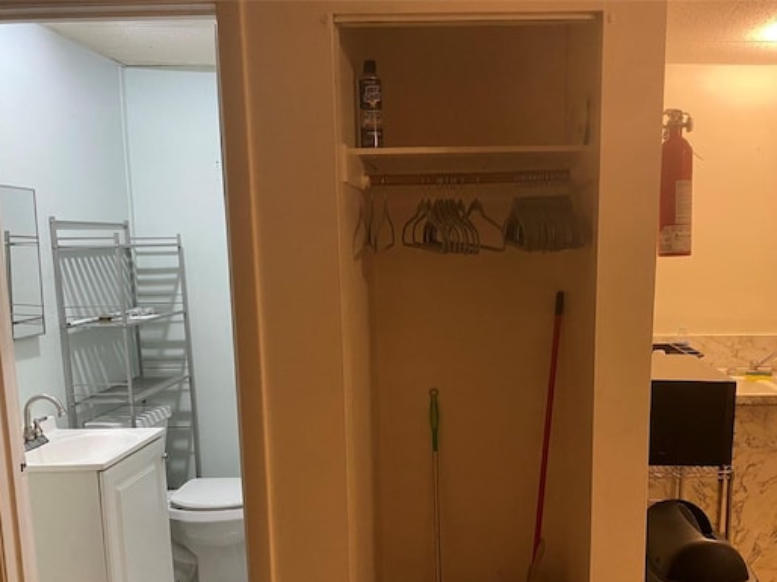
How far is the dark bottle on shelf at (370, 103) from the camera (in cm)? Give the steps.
Edge pixels: (369, 59), (370, 148)
Actual size ≈ 24.8 cm
Size in pixels = √((370 − 369)² + (148 − 59)²) = 89 px
Focal length ≈ 780 px
Depth = focal length × actual size ÷ size in pixels = 780 × 24.8 ÷ 89 = 217.3 cm
